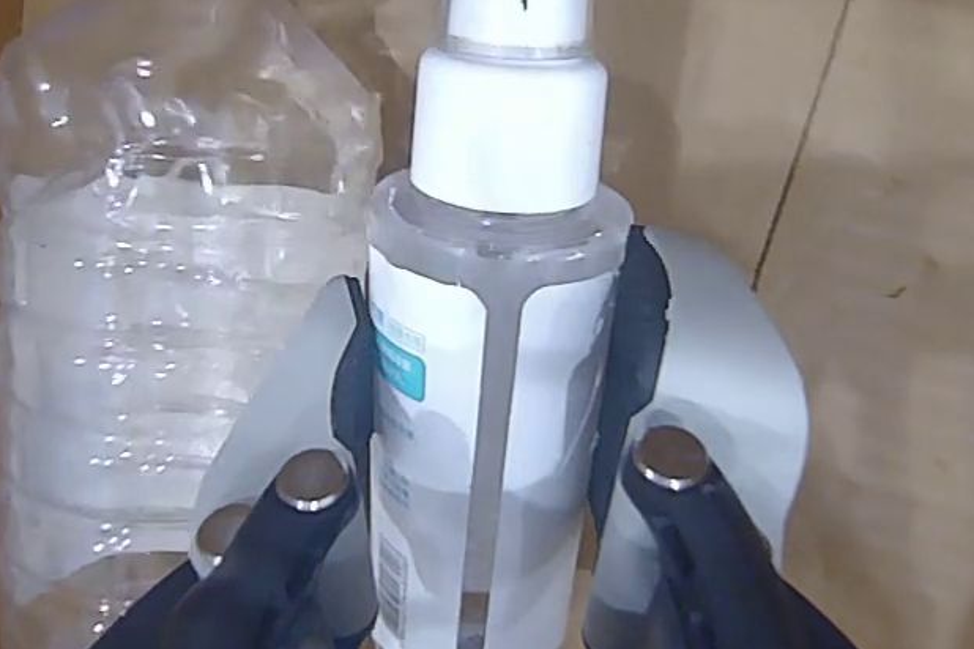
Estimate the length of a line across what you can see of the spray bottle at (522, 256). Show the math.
Real size: about 3.3 cm
Edge pixels: (369, 233), (615, 271)
Size in pixels = sqrt((615 - 369)^2 + (271 - 233)^2) = 249 px
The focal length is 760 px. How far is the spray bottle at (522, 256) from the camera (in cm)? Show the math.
Distance = focal length * real size / size in pixels = 760 * 3.3 / 249 = 10.1 cm
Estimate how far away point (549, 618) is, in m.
0.12
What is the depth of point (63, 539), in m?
0.13
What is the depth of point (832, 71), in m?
0.13
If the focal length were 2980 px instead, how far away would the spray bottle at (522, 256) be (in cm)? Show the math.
Distance = focal length * real size / size in pixels = 2980 * 3.3 / 249 = 39.5 cm
